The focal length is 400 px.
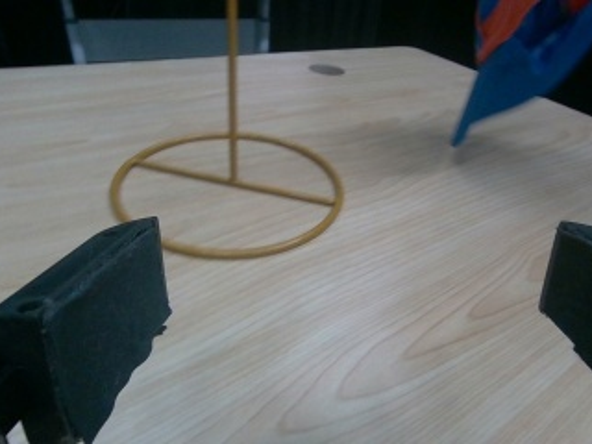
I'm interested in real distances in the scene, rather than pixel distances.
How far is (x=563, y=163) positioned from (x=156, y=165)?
1.226 feet

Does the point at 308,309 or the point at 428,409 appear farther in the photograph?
the point at 308,309

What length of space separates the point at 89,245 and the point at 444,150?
358 millimetres

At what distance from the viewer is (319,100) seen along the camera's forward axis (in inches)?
17.76

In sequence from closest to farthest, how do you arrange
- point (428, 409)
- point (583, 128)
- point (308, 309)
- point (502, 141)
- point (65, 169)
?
point (428, 409) < point (308, 309) < point (65, 169) < point (502, 141) < point (583, 128)

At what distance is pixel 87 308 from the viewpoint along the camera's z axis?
6.6cm

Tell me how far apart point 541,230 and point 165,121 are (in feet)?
1.071

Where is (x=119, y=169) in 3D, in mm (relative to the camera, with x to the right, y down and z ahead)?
(-126, -38, 293)

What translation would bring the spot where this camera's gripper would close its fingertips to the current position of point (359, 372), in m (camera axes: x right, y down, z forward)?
(0.013, 0.060, 0.066)

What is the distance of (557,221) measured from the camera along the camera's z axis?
29.5cm

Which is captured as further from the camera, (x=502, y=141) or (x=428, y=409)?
(x=502, y=141)

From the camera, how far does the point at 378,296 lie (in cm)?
21.7

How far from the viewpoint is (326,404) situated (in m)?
0.166

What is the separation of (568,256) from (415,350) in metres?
0.120

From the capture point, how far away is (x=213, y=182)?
296mm

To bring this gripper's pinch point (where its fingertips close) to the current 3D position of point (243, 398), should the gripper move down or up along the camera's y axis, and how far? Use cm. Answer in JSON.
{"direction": "down", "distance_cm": 6.5}

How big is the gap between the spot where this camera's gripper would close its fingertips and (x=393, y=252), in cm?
14.3

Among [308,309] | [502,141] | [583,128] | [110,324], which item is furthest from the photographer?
[583,128]

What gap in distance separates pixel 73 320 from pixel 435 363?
0.167m

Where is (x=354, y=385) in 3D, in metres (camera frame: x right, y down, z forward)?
(0.026, 0.071, 0.174)

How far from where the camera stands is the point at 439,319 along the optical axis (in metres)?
0.208

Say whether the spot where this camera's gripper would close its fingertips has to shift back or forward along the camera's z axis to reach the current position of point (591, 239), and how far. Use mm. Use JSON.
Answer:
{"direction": "back", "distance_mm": 33}

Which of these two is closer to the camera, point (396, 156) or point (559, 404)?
point (559, 404)

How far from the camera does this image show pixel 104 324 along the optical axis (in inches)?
2.76

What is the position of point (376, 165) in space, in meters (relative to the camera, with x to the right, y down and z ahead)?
(0.069, -0.048, 0.340)

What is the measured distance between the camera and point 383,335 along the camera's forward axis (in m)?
0.196
